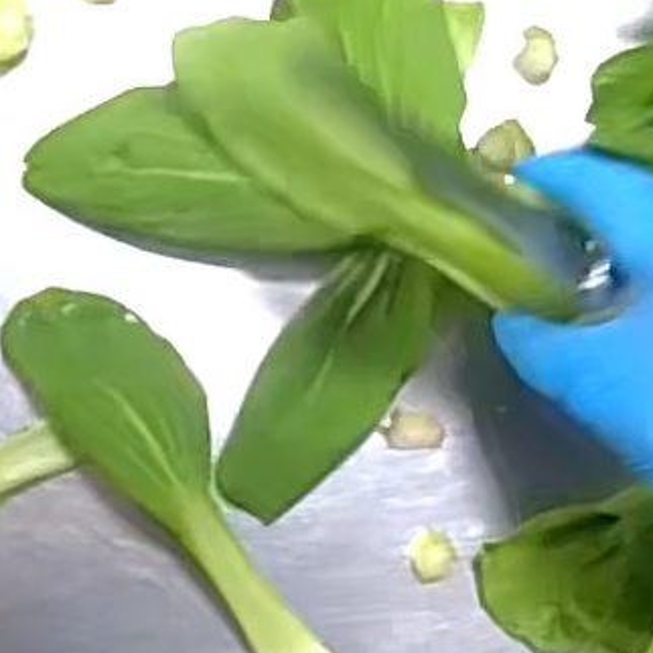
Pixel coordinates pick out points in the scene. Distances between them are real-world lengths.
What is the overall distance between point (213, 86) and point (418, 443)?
0.144 m

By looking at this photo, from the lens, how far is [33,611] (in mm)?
434

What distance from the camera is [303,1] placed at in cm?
43.6

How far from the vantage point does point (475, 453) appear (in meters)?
0.459

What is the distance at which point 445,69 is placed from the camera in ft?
1.398

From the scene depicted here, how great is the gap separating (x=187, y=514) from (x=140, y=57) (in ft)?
0.558

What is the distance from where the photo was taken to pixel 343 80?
41.6 centimetres

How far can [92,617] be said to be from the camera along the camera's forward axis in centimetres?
43.6

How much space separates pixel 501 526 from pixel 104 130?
0.198 meters

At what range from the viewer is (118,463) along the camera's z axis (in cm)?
42.0

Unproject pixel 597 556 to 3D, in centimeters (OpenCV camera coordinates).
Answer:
(9.5, 8.1, 44.7)

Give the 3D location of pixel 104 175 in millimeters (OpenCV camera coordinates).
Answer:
(-75, -51, 432)

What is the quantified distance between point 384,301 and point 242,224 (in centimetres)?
5.7

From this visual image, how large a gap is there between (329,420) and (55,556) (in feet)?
0.344

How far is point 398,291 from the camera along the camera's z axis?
45.0 cm

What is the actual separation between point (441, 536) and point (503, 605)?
0.108 feet

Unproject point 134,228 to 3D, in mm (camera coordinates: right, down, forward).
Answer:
(-66, -34, 440)

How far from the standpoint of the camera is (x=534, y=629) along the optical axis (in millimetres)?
452
